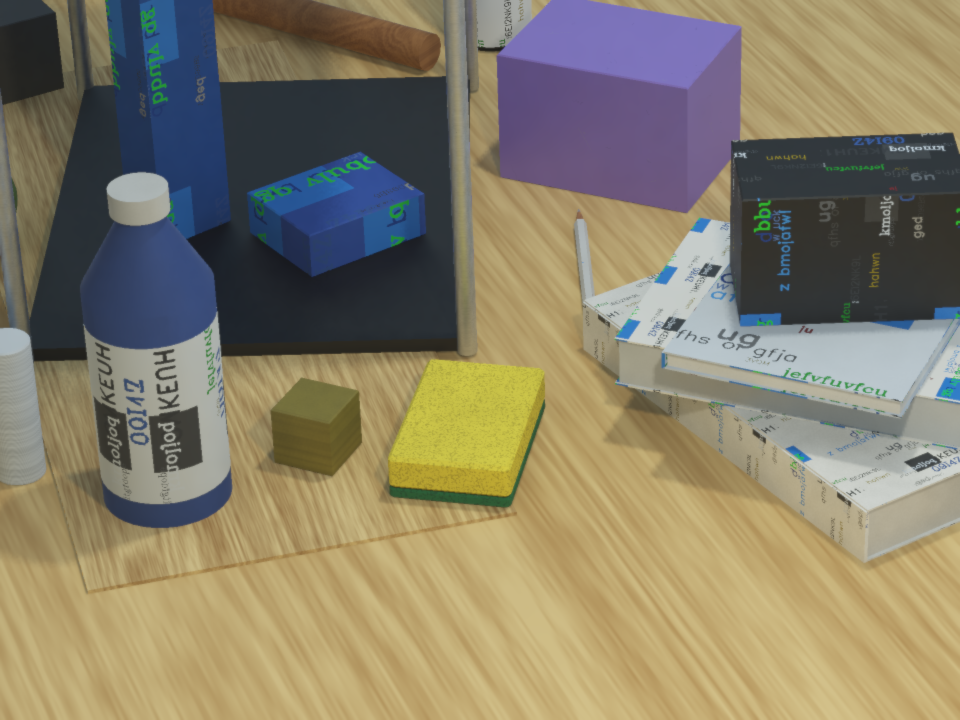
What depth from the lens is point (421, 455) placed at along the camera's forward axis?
1.619 meters

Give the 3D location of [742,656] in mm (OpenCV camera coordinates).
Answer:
(125, 142, 1512)

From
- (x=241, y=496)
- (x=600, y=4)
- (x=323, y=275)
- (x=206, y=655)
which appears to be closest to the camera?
(x=206, y=655)

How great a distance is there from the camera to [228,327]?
69.45 inches

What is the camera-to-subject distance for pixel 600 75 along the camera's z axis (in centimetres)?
185.5

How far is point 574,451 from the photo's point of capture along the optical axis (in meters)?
1.667

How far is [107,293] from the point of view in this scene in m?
1.553

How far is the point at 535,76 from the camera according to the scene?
1875mm

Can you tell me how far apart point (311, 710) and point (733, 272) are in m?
0.347

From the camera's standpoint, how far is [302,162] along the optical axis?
1926 mm

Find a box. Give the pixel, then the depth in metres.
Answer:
(845, 229), 1.603 metres

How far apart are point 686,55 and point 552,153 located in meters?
0.100

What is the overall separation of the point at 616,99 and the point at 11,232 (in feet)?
1.232

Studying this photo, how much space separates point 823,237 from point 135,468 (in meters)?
0.367

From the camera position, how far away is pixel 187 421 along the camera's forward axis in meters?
1.586

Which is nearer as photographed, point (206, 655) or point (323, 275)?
point (206, 655)

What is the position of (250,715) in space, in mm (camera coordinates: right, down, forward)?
(-108, 167, 1486)

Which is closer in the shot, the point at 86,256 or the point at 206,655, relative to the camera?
the point at 206,655
